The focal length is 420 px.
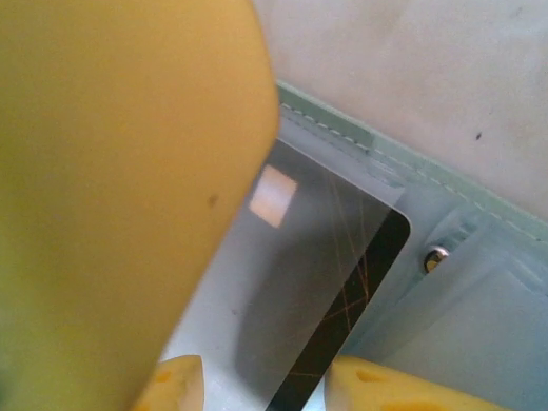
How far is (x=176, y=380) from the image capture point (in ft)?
0.248

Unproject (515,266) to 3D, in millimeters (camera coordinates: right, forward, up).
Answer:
(44, 76, -11)

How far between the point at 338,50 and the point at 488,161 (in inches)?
1.45

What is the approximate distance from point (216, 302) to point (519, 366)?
71 mm

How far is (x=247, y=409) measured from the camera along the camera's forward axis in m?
0.110

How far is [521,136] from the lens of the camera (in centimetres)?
7.3

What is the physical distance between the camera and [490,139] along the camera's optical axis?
7.5 centimetres

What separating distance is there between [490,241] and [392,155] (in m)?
0.025

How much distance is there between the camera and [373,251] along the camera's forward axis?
0.289 ft

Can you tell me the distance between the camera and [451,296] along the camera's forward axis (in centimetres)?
8.3

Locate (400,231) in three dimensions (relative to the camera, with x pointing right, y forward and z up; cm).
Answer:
(2.6, 8.5, -0.5)

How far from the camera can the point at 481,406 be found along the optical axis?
2.63 inches

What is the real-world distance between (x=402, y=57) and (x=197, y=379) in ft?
0.255

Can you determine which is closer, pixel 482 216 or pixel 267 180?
pixel 482 216

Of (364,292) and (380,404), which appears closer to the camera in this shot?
(380,404)

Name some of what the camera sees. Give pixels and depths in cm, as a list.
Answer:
- dark strip (367, 287): 9.0 cm

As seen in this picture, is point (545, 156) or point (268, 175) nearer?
point (545, 156)

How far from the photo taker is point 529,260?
7.5 cm
